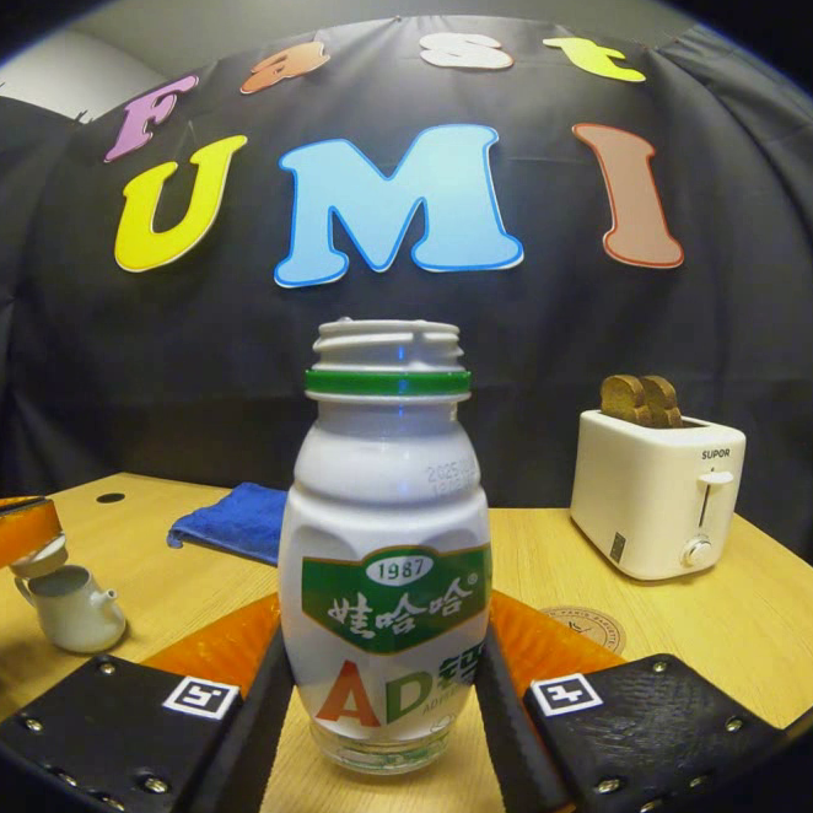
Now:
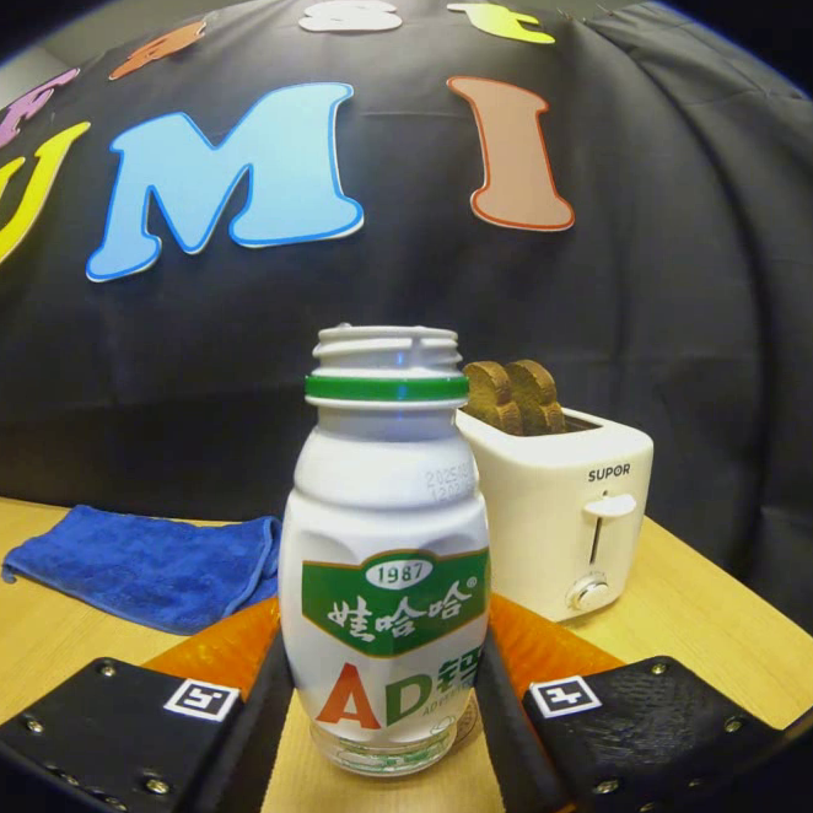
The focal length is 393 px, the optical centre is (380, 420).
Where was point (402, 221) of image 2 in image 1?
[550, 256]
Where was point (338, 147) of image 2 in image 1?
[495, 188]
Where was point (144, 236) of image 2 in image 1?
[331, 251]
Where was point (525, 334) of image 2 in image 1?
[649, 355]
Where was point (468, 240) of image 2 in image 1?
[603, 274]
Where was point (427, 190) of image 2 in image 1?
[568, 230]
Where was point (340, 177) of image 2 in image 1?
[501, 216]
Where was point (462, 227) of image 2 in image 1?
[597, 263]
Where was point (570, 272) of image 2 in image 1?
[681, 303]
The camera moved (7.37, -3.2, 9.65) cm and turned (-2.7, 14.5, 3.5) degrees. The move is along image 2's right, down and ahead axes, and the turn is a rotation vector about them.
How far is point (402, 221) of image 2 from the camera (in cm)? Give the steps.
Same point in image 1: (550, 256)
Lens distortion: too large to triangulate
Depth by eye: about 38.7 cm
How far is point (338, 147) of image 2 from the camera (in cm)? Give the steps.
Same point in image 1: (495, 188)
Lens distortion: too large to triangulate
Depth by eye: about 35.9 cm
